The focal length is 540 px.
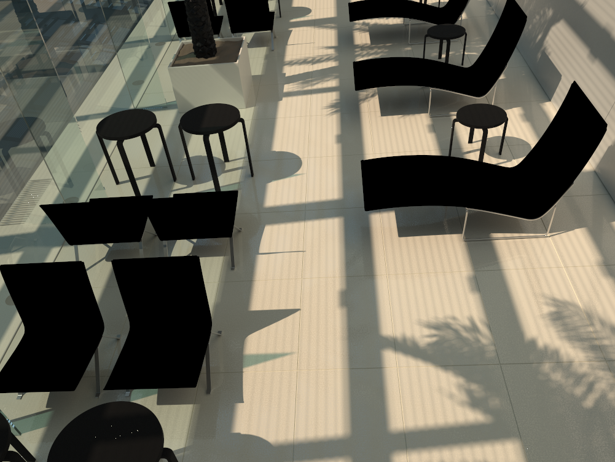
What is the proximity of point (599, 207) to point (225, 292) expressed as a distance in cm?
396

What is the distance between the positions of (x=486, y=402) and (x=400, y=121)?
4.57 m

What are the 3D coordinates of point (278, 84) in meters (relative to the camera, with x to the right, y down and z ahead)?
(-0.45, -2.22, 8.86)

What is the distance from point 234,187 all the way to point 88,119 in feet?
6.70

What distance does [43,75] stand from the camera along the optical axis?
5.31 metres

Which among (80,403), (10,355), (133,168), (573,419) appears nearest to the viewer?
(573,419)

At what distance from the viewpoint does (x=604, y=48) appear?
6596mm

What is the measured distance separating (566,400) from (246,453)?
2429 mm

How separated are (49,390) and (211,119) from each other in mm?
3509

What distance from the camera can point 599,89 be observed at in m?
6.52

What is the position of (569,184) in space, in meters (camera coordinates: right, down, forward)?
(2.40, -0.41, 5.04)

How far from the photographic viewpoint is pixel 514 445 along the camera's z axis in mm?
3609

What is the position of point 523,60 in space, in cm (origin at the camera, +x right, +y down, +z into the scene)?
(331, -255, 879)

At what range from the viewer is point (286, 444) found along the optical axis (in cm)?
376

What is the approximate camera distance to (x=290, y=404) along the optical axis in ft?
13.2

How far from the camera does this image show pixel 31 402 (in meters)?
4.26

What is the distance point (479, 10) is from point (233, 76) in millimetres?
5313

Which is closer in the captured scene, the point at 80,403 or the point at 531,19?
the point at 80,403

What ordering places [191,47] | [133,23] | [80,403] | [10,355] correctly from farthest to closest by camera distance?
[191,47], [133,23], [10,355], [80,403]

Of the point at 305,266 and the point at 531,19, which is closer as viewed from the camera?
the point at 305,266

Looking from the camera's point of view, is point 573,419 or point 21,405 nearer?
point 573,419

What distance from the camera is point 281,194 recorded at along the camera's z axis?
6.41 m

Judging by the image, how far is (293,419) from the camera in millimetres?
3927
